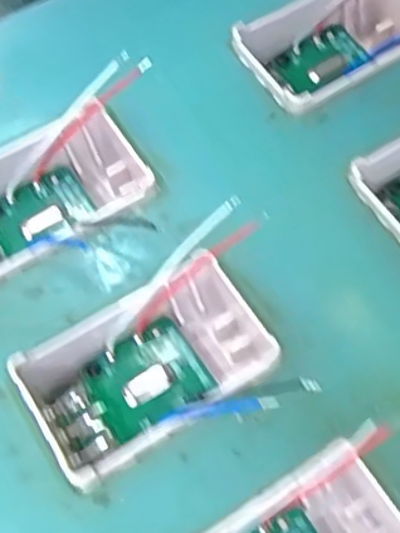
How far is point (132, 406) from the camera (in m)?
0.095
